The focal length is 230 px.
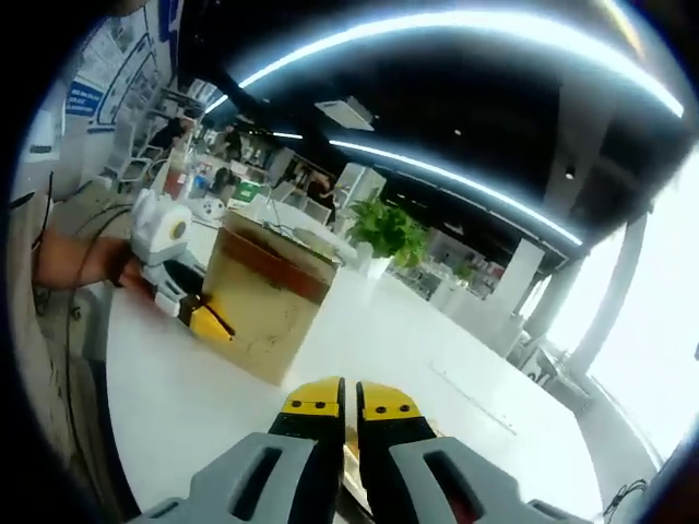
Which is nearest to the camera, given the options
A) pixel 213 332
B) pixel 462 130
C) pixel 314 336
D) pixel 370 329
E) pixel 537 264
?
pixel 213 332

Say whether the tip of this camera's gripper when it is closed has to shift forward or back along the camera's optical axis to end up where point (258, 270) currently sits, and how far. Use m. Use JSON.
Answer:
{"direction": "forward", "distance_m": 0.076}

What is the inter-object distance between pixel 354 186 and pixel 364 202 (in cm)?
475.1

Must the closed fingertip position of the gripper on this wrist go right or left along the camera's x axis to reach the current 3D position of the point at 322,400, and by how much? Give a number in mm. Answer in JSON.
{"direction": "left", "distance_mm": 26}

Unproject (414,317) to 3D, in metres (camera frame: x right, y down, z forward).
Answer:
(0.198, 0.172, 0.803)

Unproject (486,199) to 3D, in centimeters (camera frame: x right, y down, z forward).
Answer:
(264.8, -144.8, 416.7)

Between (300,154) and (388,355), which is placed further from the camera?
(300,154)

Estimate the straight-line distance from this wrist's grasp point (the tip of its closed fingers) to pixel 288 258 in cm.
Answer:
12.4

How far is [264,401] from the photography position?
0.21 metres

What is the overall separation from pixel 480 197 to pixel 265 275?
5047 mm

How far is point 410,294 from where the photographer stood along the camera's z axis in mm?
1116

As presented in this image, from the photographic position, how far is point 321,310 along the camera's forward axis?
498 millimetres

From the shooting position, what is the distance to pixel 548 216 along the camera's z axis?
3002 mm

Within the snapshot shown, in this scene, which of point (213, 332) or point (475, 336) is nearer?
point (213, 332)

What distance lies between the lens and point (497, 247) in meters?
5.30

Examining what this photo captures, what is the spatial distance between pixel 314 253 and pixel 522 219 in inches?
203.86

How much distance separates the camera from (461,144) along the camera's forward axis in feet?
9.77

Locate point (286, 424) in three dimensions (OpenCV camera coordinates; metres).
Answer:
(-0.026, 0.056, 0.068)

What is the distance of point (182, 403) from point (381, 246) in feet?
2.67

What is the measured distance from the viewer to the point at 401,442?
6.0 cm

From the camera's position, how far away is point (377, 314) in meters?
0.64

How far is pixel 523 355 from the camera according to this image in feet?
6.47

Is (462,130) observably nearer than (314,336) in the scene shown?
No

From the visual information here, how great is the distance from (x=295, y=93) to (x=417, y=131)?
2508 millimetres

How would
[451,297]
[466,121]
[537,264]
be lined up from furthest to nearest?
[537,264]
[466,121]
[451,297]

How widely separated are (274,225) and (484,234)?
606.9 cm

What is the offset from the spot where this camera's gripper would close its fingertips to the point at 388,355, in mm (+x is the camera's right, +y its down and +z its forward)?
(49, 124, 330)
